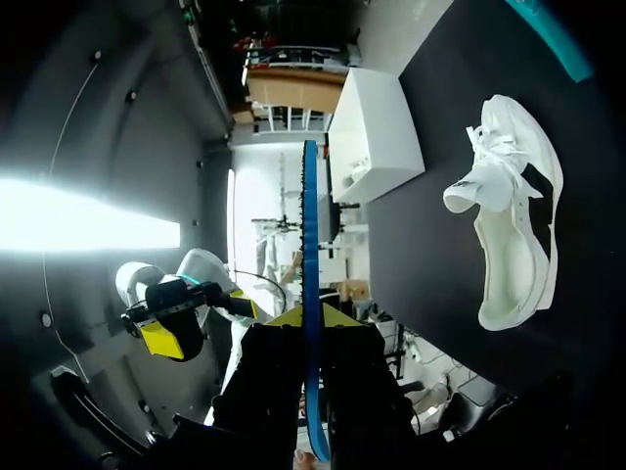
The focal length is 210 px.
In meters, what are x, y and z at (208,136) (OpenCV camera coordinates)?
(-2.580, -2.306, 4.263)

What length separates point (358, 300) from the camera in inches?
101.69

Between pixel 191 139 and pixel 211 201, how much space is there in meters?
1.576

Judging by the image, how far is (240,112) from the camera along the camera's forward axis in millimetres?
3996

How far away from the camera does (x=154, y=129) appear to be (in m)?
2.330

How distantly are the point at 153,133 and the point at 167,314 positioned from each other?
143.69 inches

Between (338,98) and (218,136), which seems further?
(218,136)

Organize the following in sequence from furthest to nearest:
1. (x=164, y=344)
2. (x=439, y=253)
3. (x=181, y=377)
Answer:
(x=181, y=377)
(x=439, y=253)
(x=164, y=344)

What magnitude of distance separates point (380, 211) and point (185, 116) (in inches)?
174.20

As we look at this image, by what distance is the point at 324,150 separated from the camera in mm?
4965

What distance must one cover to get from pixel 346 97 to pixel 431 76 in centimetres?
26.7

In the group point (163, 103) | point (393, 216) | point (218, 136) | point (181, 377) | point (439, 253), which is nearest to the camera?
point (439, 253)

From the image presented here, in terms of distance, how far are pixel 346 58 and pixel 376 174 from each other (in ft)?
10.536

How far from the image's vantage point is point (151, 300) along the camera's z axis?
0.174 m

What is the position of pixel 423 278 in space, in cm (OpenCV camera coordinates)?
(26.4, 11.6, 44.1)

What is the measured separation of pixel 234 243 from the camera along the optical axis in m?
4.579

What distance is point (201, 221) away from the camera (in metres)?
4.465

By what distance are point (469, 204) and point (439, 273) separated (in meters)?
0.273

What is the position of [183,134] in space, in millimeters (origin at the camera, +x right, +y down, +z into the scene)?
(-2646, -1942, 3277)

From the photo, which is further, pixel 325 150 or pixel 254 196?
pixel 325 150

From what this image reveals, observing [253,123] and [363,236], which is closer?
[363,236]

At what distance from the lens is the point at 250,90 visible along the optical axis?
276.7 cm

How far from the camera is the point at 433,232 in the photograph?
0.401 meters
